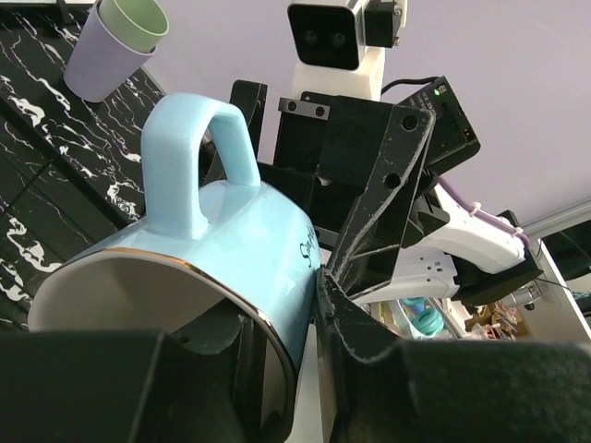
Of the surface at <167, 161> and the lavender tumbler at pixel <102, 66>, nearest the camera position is the surface at <167, 161>.
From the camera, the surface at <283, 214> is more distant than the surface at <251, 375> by 5.8cm.
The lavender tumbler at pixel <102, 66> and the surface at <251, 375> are 54.0cm apart.
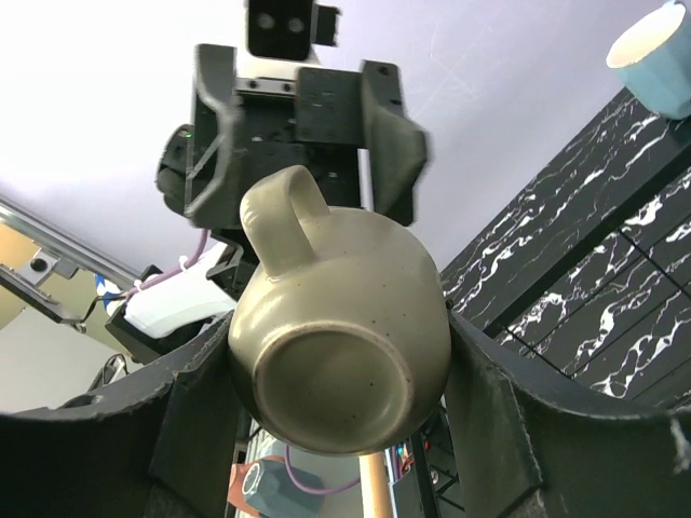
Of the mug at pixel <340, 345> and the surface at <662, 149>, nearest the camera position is the mug at pixel <340, 345>.
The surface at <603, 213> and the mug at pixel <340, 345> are 54.6cm apart.
